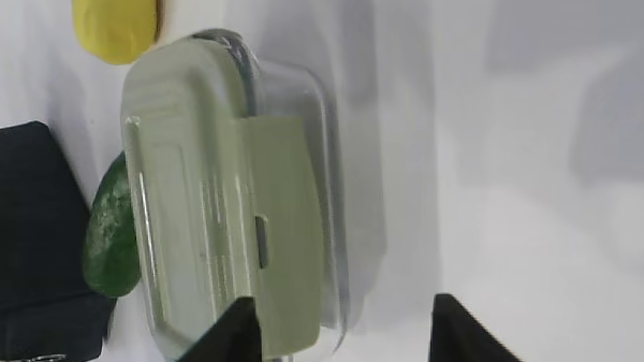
Suppose the robot wants the lemon dead centre in its view. Should it rotate the camera left or right?
Options: left | right
left
If the image centre were the origin and the x-axis pointed right, would the cucumber's x value be negative or positive?
Options: negative | positive
negative
If you rotated this photo by 180 degrees, would the lemon be the lower of the two, compared with the cucumber?
Options: no | yes
yes
If the photo were read like a map with north at the top, which of the lemon or the cucumber would be further south?
Options: the lemon | the cucumber
the cucumber
